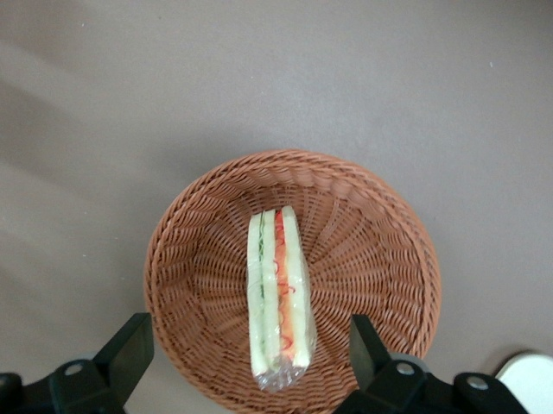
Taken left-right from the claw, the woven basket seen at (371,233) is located 11 cm to the right.
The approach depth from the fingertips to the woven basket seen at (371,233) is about 19 cm.
